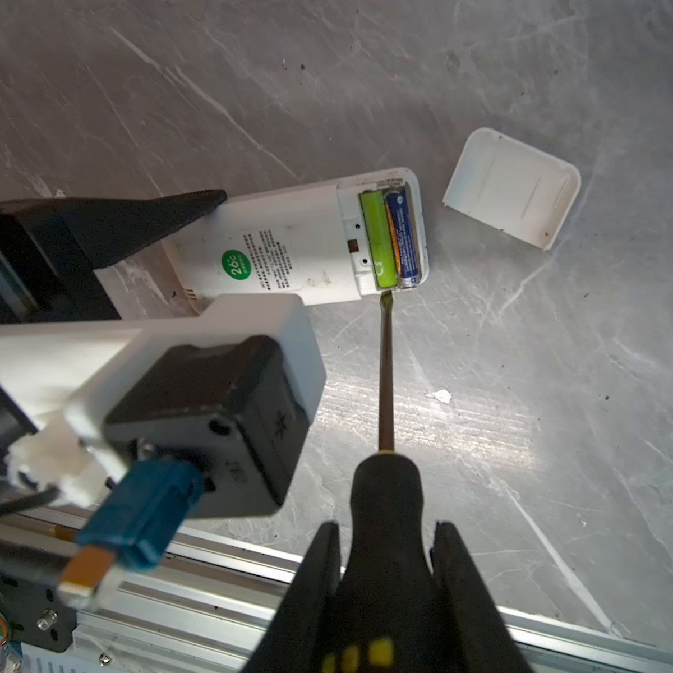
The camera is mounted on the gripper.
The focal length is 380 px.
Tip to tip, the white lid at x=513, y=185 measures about 56 mm.
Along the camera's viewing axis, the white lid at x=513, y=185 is 179 mm out.
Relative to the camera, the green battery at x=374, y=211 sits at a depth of 169 mm.
